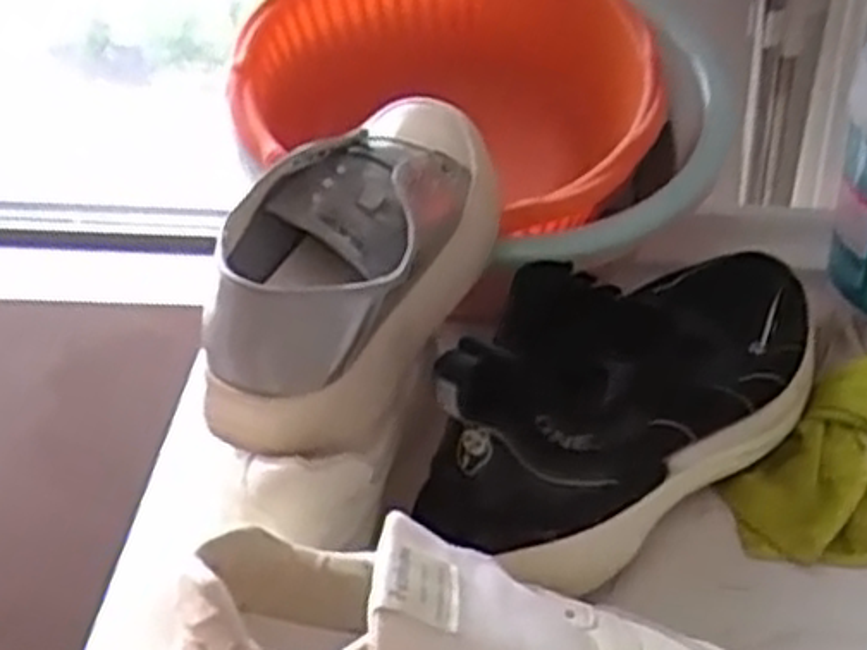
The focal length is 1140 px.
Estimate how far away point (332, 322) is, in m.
0.531
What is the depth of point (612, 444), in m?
0.585
